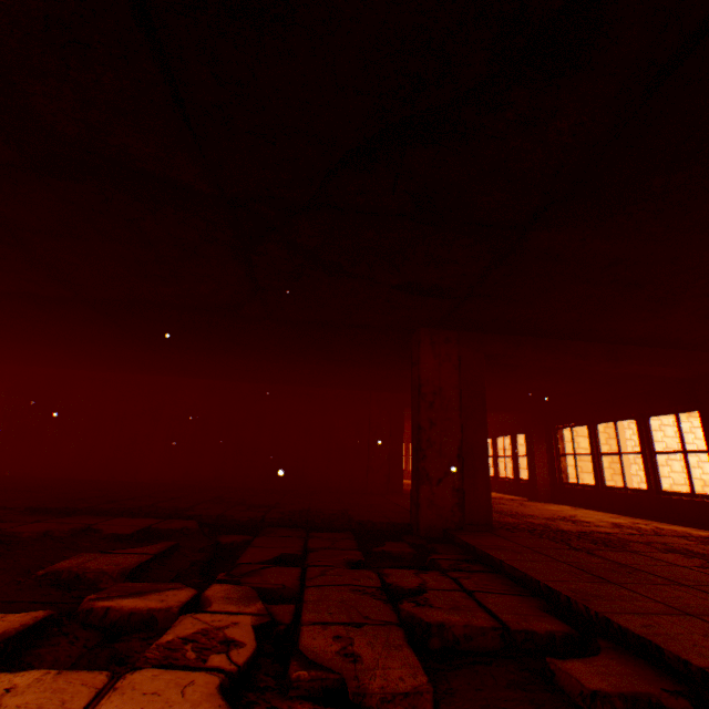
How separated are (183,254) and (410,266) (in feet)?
7.81

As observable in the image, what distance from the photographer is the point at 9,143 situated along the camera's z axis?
8.14ft

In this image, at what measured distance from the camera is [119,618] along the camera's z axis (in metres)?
1.76

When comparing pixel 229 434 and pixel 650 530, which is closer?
pixel 650 530

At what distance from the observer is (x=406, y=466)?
1916 centimetres

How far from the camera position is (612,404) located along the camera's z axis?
25.9 ft

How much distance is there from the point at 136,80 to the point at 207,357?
20.0 feet

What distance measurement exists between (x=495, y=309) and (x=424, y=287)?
1.11 meters

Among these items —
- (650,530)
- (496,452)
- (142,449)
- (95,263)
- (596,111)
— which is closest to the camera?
(596,111)

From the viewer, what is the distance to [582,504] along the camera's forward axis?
838cm

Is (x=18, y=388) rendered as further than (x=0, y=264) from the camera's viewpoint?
Yes

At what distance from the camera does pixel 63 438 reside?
8.84m

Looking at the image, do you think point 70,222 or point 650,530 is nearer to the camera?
point 70,222

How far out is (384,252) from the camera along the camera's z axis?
3.41 metres

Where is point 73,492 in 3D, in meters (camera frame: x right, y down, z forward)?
(-4.59, 2.25, 5.79)

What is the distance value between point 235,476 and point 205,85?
8.74m

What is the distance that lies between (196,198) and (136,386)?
26.7 ft

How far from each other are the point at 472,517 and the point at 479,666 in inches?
120

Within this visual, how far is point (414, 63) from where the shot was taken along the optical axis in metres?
1.62

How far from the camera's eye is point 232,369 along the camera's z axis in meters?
8.34

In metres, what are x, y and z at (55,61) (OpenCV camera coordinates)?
(-1.44, -1.42, 1.71)

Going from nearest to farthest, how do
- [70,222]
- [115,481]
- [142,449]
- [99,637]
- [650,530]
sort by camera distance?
1. [99,637]
2. [70,222]
3. [650,530]
4. [115,481]
5. [142,449]

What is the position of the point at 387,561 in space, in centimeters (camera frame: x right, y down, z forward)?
(31, 195, 335)
